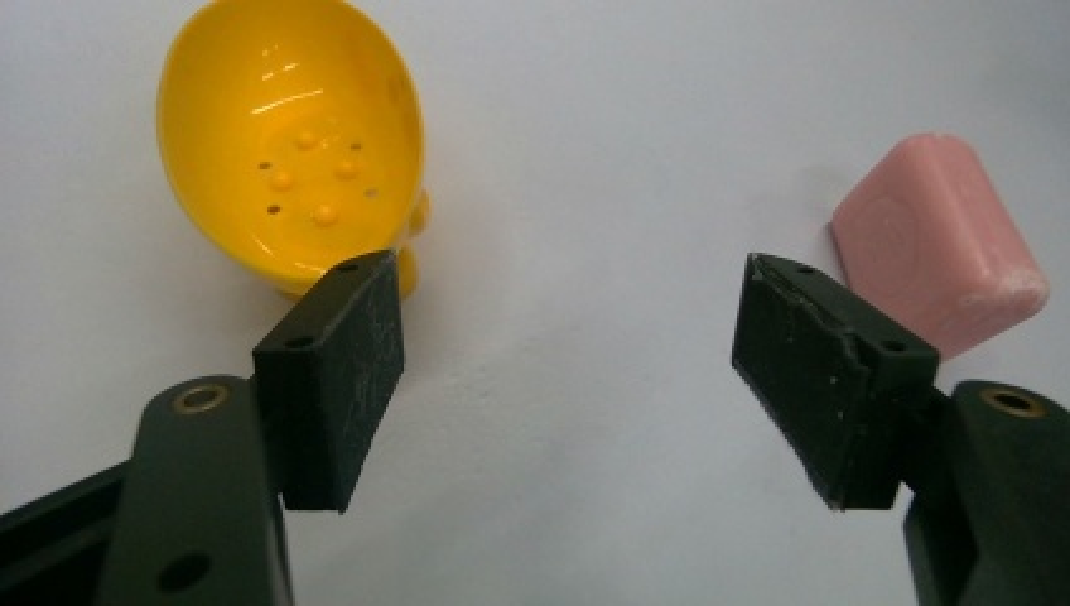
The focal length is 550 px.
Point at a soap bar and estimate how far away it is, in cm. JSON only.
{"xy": [942, 248], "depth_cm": 18.0}
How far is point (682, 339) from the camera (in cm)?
20.4
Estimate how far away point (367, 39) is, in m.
0.191
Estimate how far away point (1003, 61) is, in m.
0.346
